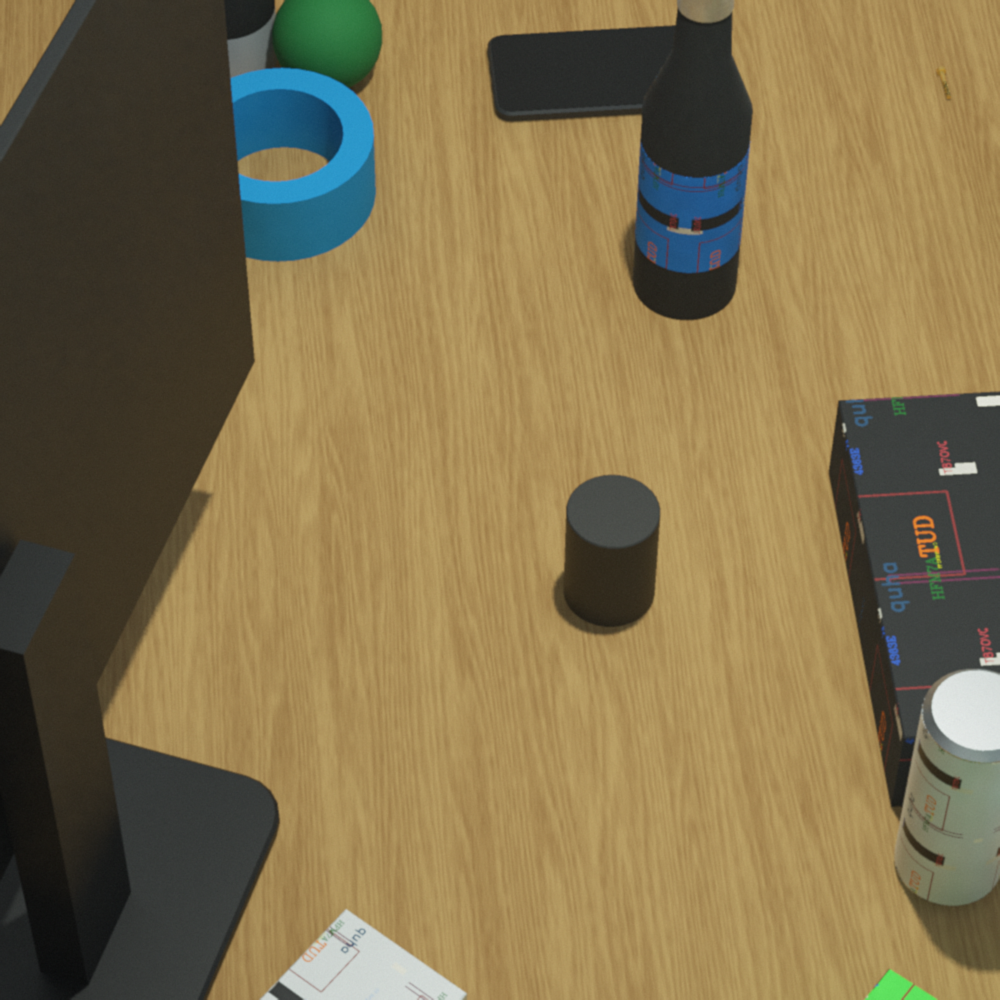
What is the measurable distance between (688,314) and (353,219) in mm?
204

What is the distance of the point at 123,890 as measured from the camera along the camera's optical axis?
150.4cm

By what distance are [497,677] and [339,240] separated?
1.054 ft

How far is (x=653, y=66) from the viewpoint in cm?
188.8

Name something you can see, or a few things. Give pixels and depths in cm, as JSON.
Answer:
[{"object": "phone", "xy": [575, 72], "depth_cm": 188.5}, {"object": "ball", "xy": [328, 38], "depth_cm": 183.4}]

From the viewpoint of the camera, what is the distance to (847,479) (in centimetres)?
163.6

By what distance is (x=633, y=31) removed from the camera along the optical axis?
6.259 feet

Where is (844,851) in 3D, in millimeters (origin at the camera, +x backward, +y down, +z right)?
(-1546, 175, 172)

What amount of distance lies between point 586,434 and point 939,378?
0.203 metres

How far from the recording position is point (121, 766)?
1.564 metres

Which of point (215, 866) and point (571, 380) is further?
point (571, 380)

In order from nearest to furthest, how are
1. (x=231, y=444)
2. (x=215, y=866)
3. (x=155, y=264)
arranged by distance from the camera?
(x=155, y=264) < (x=215, y=866) < (x=231, y=444)

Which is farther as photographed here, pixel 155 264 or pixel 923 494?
pixel 923 494

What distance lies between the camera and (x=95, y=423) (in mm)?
1376

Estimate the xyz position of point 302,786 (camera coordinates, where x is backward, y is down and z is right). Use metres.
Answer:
(-1.569, 0.145, -0.100)

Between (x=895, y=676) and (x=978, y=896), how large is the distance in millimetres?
115

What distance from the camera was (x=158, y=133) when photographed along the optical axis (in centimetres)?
136.3

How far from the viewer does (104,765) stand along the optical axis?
4.668 ft
